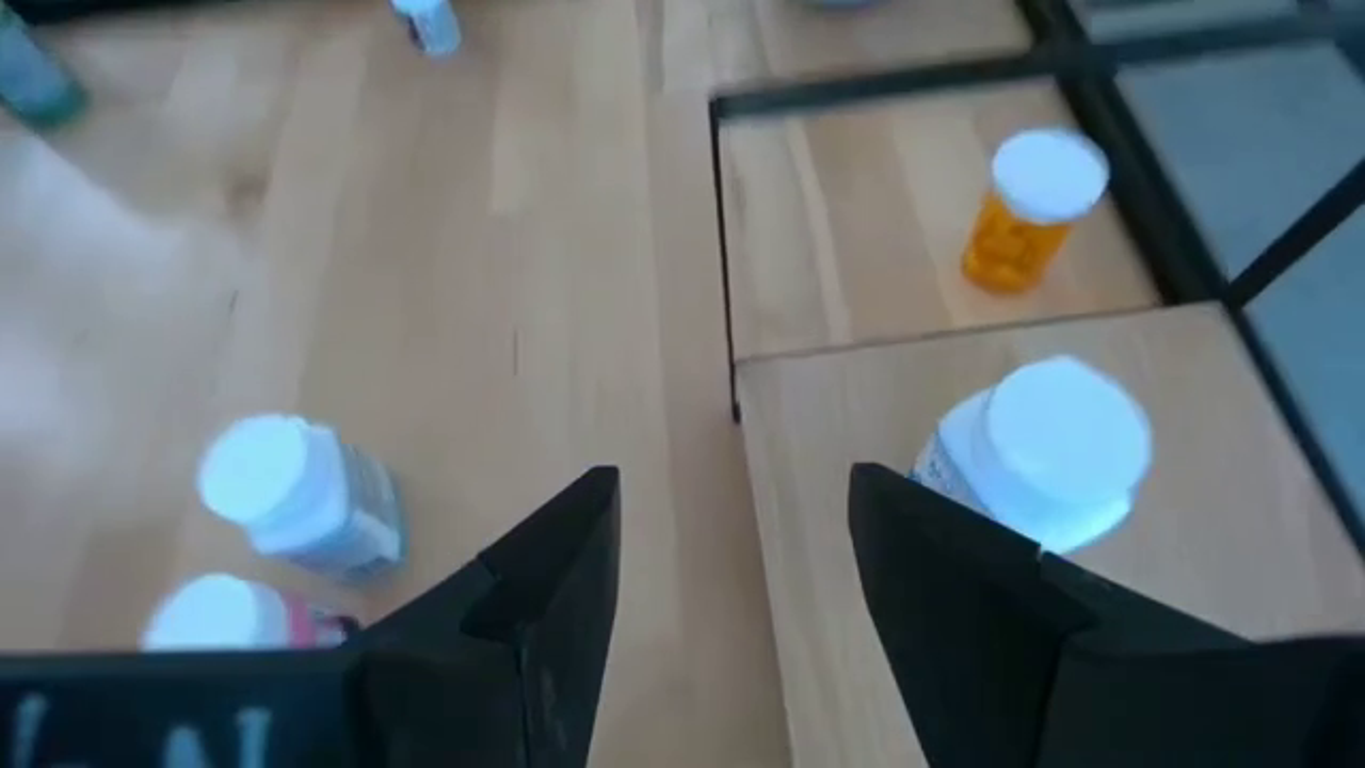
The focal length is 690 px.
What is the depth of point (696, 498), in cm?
30.2
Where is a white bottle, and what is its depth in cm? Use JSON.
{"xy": [1035, 455], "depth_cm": 17.0}
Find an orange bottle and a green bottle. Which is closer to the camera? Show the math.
Orange bottle: pixel (1050, 167), depth ≈ 28.9 cm
Green bottle: pixel (39, 88), depth ≈ 45.1 cm
Comparison: 28.9 < 45.1
Closer to the camera: orange bottle
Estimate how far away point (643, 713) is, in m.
0.26
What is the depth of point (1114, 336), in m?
0.27
